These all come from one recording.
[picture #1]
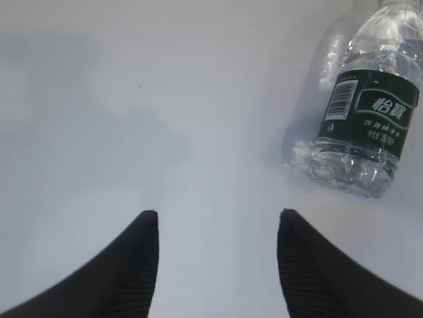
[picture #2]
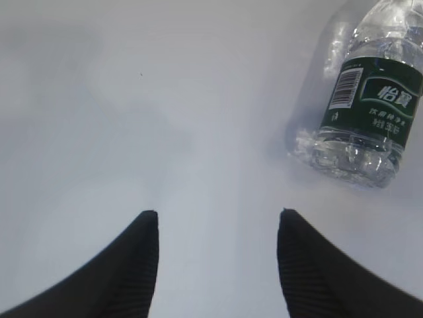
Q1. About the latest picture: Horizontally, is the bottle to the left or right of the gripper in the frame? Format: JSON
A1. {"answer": "right"}

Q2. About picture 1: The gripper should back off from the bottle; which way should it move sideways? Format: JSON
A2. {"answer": "left"}

